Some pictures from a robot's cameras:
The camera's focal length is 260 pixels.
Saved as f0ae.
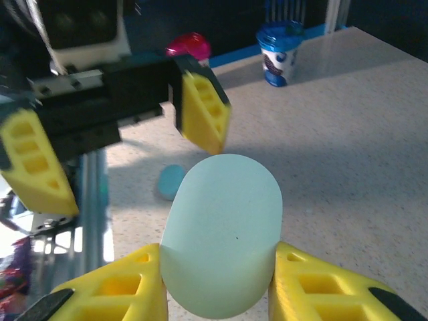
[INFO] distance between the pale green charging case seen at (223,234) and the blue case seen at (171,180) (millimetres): 332
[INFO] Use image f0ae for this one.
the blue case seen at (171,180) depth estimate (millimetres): 413
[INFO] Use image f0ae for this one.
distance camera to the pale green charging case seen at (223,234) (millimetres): 88
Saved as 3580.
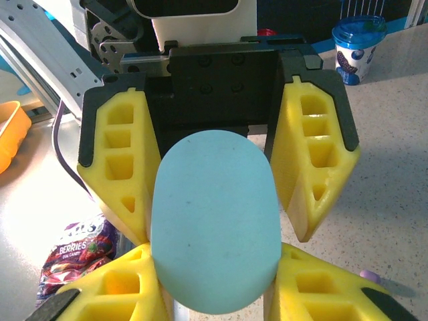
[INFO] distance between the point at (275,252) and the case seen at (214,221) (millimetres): 20
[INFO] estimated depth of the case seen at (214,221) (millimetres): 78
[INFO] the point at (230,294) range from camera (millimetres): 75
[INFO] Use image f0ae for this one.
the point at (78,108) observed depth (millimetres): 186
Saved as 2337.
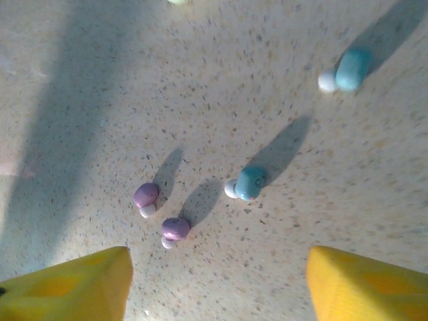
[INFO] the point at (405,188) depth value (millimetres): 127
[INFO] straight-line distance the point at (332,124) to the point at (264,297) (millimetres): 112
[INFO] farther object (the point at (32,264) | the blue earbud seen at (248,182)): point at (32,264)
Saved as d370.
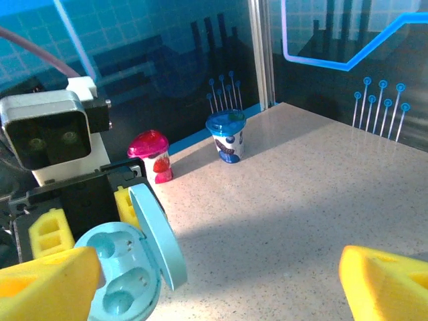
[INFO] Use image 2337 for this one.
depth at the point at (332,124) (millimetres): 146
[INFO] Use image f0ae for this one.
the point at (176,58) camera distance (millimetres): 202
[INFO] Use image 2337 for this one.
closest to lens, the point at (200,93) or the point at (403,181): point at (403,181)
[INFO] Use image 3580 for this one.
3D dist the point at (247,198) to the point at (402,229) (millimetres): 358
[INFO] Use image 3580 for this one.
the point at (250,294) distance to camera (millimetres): 75
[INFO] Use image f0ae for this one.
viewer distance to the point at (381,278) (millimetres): 300
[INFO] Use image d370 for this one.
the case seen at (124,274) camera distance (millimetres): 132
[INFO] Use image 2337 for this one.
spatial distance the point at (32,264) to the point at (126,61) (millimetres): 265
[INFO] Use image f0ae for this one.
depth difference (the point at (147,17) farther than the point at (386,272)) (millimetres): 310
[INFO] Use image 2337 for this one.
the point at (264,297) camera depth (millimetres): 161
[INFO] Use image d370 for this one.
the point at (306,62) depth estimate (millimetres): 729
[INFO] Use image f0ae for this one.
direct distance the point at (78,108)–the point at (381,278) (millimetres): 358
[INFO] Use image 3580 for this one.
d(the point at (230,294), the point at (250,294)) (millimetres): 6
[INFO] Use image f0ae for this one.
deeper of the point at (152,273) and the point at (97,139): point at (97,139)
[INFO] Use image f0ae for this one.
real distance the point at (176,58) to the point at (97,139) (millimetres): 90
